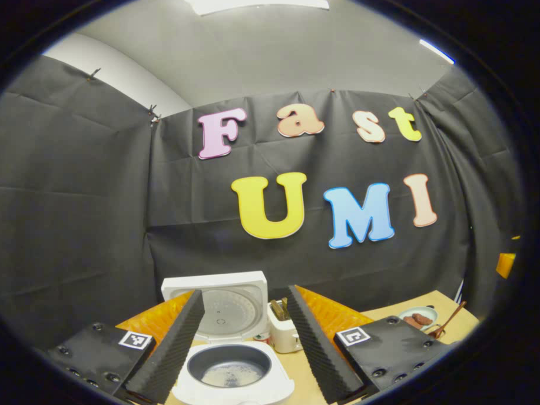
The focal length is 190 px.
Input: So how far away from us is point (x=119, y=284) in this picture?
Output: About 24.1 inches.
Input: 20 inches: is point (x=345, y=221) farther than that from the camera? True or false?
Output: True.
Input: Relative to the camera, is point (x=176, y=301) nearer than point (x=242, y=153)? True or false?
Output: True.
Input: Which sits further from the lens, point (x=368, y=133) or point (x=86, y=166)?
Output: Point (x=368, y=133).
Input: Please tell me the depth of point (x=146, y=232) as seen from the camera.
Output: About 36.3 inches.
